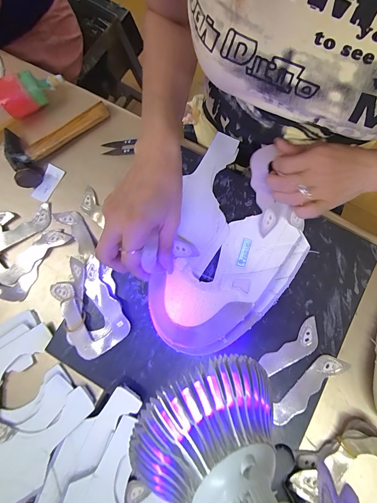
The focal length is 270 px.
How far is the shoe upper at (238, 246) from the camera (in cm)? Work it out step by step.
Opposite edges: (269, 146), (198, 355)
Actual span across the view ≈ 25.5 cm
Span in the image = √((269 − 198)² + (355 − 146)²) = 221 px
Distance from the camera = focal length × actual span / span in the image = 270 × 25.5 / 221 = 31.2 cm
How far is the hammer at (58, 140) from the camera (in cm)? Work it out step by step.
Opposite edges: (2, 146), (109, 117)
Actual span across the view ≈ 16.2 cm
Span in the image = √((109 − 2)² + (146 − 117)²) = 111 px
Distance from the camera = focal length × actual span / span in the image = 270 × 16.2 / 111 = 39.4 cm
